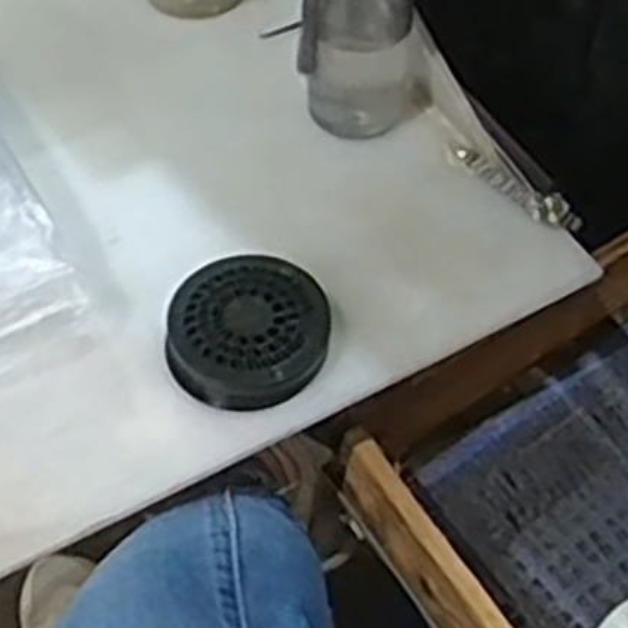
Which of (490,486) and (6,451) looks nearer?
(6,451)

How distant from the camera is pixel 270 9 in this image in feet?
2.87

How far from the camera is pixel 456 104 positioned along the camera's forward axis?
791 mm

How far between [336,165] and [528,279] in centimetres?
17.3

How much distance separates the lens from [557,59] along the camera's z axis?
33.89 inches

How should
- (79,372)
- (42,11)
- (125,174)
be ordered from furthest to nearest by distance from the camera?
(42,11)
(125,174)
(79,372)

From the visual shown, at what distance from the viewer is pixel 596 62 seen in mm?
854

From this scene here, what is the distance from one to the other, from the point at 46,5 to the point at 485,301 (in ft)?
1.45

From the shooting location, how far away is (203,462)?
653 millimetres

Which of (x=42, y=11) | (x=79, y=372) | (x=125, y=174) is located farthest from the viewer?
(x=42, y=11)

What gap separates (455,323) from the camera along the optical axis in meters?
0.69

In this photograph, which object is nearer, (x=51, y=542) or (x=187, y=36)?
(x=51, y=542)

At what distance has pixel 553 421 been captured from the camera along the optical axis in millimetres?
845

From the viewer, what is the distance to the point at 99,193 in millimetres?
769

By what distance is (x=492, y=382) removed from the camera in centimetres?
84.6

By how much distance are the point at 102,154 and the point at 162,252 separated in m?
0.10

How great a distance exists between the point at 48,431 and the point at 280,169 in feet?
0.83

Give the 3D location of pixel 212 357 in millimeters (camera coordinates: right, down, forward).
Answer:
(-60, 26, 656)

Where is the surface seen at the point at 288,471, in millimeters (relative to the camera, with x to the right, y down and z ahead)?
(-19, 112, 795)

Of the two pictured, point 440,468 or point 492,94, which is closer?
point 440,468

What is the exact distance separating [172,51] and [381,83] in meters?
0.17

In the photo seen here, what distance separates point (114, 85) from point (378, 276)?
0.27 meters

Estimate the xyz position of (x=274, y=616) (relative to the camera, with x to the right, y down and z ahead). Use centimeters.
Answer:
(-1.8, 13.5, 50.5)
